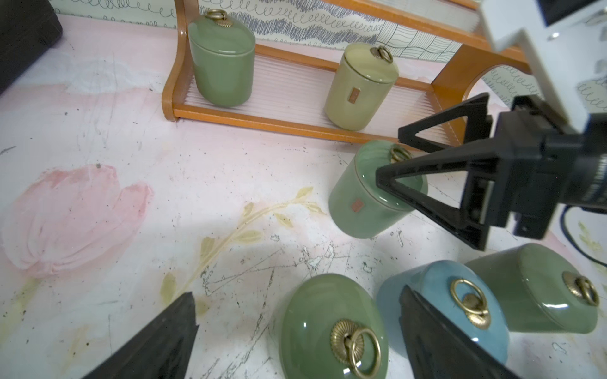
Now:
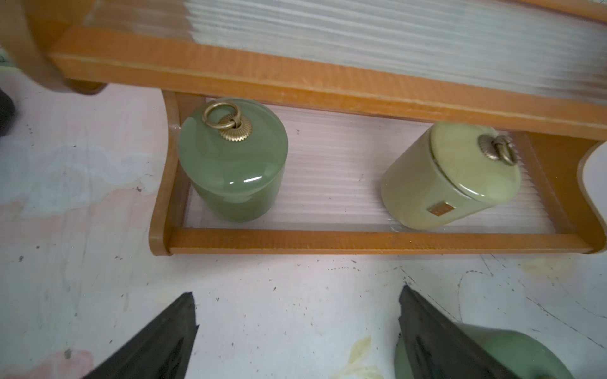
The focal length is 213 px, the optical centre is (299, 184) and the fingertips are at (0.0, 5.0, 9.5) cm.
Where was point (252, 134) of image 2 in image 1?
[233, 26]
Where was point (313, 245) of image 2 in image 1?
[274, 124]
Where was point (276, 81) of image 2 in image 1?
out of view
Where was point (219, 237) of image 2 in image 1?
[208, 110]
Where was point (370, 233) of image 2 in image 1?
[314, 126]
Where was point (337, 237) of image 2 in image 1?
[291, 124]
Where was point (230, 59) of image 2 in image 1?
out of view
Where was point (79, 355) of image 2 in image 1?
[106, 167]
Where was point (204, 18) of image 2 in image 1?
out of view
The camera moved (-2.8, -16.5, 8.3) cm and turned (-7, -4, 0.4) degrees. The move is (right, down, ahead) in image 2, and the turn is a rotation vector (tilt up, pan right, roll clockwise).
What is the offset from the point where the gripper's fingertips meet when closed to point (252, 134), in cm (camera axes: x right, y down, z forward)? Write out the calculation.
In image 1: (233, 26)
Lens distortion: small, but non-square pixels can throw off triangulation
Estimated depth ≈ 14.3 cm
Right of the camera ≈ -3.1 cm
Down from the camera ≈ -3.1 cm
From the fingertips = (right, down, depth) - fingertips = (-3.1, -3.1, 14.3) - (0.0, 5.0, 9.5) = (-3.1, -8.1, 4.8) cm
Is that point where the fingertips would close? no
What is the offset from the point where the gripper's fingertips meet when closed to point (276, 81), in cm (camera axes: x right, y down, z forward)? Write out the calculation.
In image 1: out of view, so can't triangulate
Estimated depth ≈ 8.6 cm
Right of the camera ≈ -0.9 cm
Down from the camera ≈ -3.9 cm
From the fingertips = (right, down, depth) - fingertips = (-0.9, -3.9, 8.6) - (0.0, 5.0, 9.5) = (-0.9, -8.9, -0.9) cm
Is that point where the fingertips would close? no
